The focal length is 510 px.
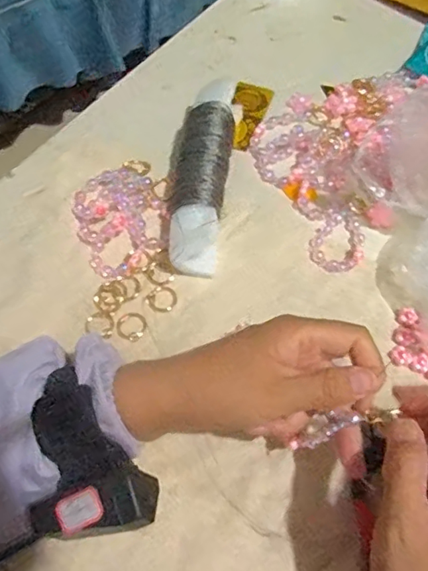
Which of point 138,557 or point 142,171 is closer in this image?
point 138,557

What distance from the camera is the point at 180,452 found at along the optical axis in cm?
35.6

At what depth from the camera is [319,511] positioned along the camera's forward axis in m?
0.336

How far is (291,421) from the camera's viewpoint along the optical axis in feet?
1.022

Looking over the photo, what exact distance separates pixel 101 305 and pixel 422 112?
0.287 m

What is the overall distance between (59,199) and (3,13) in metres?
0.618

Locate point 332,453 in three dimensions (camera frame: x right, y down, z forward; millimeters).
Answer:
(84, 118, 349)

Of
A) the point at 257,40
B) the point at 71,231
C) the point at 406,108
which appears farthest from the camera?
the point at 257,40

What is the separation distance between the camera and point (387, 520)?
249mm

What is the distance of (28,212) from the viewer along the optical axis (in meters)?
0.447

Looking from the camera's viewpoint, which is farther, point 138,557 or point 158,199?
point 158,199

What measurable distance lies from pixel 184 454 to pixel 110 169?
0.254m

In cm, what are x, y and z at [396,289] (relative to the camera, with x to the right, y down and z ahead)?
(14.9, 0.4, 40.8)

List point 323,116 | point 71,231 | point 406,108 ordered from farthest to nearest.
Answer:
point 323,116, point 71,231, point 406,108

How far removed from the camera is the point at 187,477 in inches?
13.57

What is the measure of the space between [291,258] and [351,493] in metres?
0.191

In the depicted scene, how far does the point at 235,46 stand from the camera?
1.816 ft

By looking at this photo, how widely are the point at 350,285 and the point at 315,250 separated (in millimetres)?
44

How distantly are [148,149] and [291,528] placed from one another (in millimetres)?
340

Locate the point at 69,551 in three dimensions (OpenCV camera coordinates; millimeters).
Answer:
(-92, 169, 324)

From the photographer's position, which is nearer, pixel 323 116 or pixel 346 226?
pixel 346 226

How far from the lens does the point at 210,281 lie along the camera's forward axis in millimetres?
420

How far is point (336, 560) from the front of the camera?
0.315 m
